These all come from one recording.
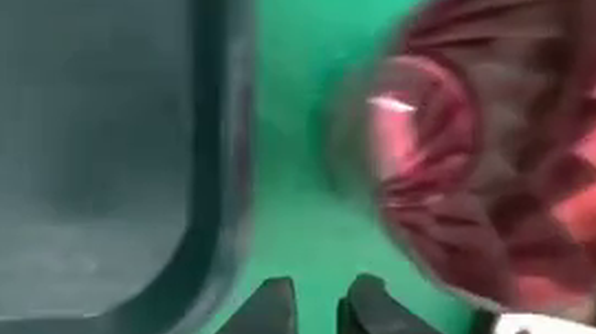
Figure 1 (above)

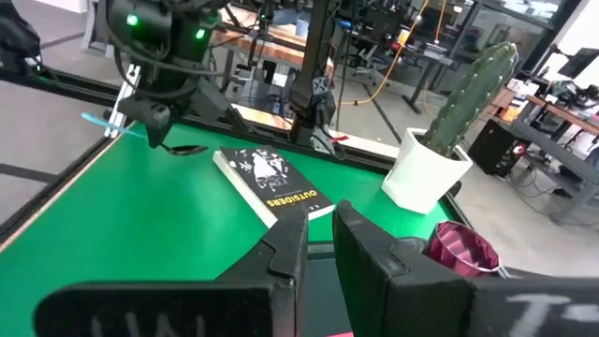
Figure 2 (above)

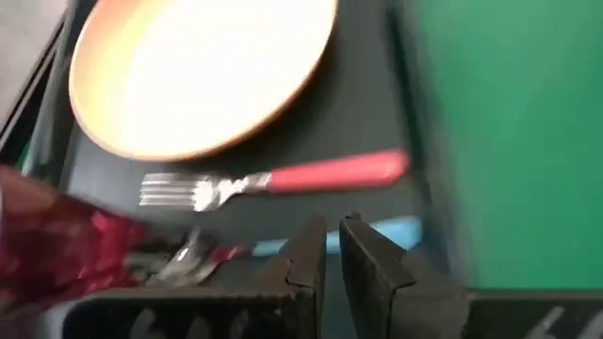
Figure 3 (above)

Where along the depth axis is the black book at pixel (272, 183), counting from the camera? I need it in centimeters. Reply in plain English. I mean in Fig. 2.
Roughly 55.2 centimetres from the viewpoint.
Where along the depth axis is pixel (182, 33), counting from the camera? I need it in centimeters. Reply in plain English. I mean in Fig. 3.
33.9 centimetres or so.
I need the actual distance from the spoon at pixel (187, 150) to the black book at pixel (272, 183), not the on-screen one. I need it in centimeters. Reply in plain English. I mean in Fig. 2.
approx 18.0 centimetres
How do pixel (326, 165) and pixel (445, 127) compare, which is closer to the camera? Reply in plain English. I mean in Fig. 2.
Going with pixel (445, 127).
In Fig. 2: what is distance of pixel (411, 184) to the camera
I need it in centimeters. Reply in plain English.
It's roughly 62.1 centimetres from the lens.
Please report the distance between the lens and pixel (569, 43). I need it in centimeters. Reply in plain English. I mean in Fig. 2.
418.0 centimetres or so.
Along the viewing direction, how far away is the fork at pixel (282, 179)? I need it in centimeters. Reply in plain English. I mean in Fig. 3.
25.4 centimetres.
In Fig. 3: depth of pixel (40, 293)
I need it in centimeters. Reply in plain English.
Roughly 18.6 centimetres.
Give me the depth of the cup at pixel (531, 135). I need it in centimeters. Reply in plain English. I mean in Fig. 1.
The cup at pixel (531, 135) sits about 30.1 centimetres away.
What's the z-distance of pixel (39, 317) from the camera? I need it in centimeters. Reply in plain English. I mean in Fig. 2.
Somewhere near 3.6 centimetres.
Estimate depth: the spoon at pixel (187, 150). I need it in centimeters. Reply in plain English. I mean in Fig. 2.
About 58.4 centimetres from the camera.
